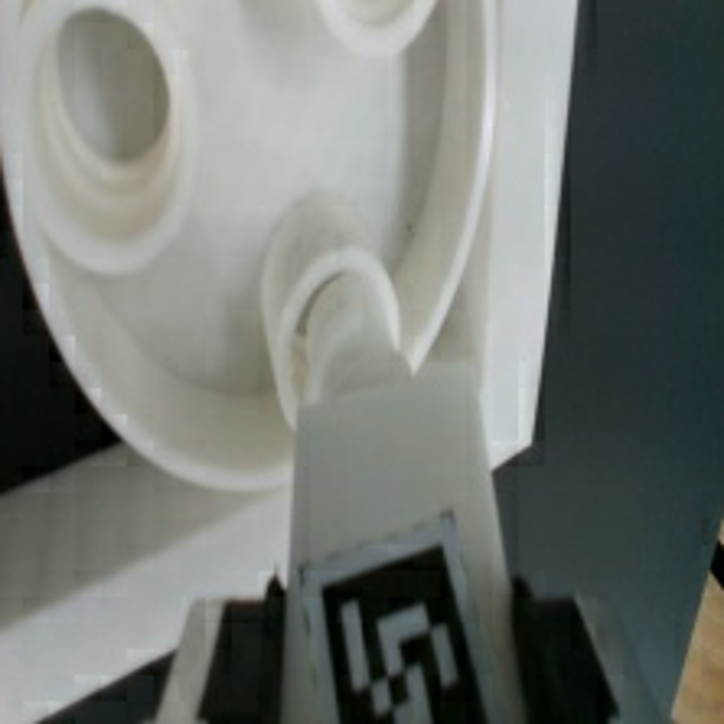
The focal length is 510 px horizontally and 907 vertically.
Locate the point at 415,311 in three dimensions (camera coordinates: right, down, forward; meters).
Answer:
(0.016, -0.008, 0.148)

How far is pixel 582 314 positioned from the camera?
0.19 m

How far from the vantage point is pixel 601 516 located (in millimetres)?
236

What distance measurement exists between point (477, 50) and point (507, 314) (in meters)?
0.04

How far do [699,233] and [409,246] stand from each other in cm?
12.8

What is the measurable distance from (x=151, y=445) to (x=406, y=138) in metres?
0.08

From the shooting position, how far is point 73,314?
0.361 ft

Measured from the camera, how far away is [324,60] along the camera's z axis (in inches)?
5.08

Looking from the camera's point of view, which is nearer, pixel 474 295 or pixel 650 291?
pixel 474 295

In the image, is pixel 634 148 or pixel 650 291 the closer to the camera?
pixel 634 148

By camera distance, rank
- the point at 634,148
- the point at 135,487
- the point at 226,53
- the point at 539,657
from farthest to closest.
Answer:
the point at 634,148, the point at 135,487, the point at 226,53, the point at 539,657

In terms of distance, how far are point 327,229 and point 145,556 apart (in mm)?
68

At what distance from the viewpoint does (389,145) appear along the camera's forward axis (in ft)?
0.47

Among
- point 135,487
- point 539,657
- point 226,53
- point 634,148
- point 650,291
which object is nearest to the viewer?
point 539,657

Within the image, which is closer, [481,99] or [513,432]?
[481,99]

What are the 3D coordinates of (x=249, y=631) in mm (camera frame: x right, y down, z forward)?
(-16, 22, 74)

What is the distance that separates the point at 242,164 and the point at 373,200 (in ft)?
0.12

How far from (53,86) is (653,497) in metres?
0.25

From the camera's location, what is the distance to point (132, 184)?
0.12 metres

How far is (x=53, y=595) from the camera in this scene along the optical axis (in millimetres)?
132

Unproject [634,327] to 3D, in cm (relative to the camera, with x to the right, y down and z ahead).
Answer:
(10.8, -0.8, 20.4)

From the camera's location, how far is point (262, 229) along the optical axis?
0.452 ft

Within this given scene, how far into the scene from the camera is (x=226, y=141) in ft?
0.42
